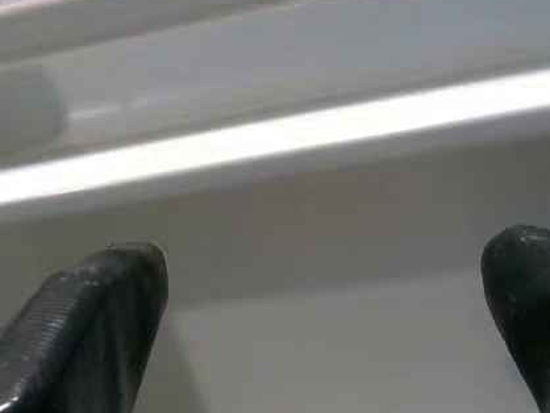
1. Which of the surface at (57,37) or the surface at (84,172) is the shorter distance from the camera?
surface at (57,37)
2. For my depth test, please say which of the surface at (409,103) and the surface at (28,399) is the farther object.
surface at (409,103)
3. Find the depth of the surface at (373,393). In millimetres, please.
254
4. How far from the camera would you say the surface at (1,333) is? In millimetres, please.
66
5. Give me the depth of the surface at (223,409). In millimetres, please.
275
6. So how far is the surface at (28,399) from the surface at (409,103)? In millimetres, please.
107
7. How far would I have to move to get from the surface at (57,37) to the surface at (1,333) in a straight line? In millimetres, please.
81
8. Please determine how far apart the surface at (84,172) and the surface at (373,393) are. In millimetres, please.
177
